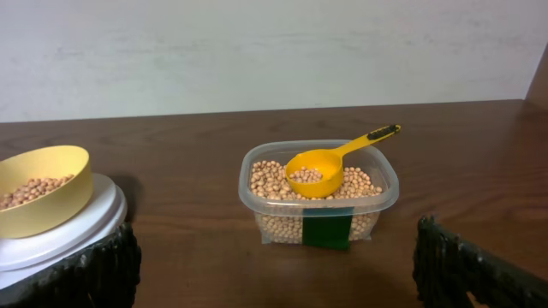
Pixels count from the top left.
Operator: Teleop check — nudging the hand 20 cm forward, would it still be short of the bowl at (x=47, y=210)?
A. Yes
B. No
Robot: B
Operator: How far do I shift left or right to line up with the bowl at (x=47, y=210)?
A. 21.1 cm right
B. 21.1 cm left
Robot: B
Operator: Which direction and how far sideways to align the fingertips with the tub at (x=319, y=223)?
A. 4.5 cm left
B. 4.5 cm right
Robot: B
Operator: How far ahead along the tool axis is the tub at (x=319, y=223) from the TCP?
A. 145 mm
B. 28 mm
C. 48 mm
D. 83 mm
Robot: A
